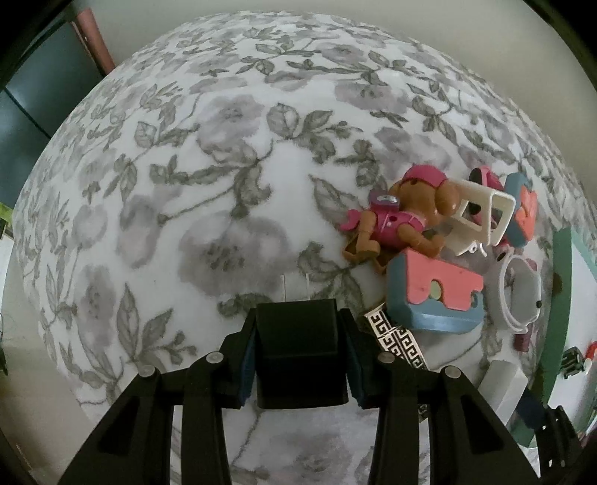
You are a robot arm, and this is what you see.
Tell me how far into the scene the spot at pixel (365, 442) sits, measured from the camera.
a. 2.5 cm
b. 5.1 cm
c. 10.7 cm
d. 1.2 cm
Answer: c
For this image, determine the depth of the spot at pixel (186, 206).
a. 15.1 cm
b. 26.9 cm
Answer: a
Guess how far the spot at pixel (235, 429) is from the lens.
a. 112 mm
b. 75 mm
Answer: a
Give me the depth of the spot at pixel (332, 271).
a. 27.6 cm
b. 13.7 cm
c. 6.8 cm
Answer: b
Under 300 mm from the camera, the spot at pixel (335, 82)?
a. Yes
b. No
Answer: a
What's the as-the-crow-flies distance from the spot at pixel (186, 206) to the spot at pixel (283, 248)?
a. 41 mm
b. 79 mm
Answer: b
